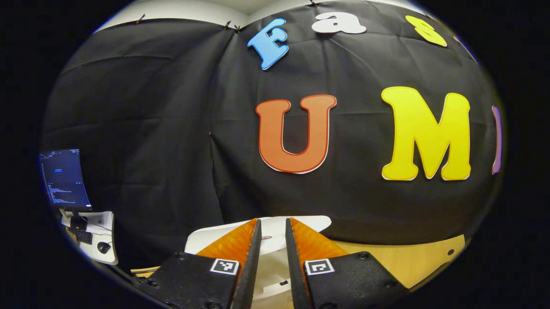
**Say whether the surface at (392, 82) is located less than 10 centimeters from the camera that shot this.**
no

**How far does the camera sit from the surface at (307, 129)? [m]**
Looks like 0.496 meters.

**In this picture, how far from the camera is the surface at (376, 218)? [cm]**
The surface at (376, 218) sits about 37.4 centimeters away.

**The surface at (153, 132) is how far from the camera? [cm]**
55.3 centimeters or so.

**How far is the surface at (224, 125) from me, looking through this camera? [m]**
The depth is 0.695 meters.

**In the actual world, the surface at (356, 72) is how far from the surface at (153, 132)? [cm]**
It comes to 85.7 centimeters.

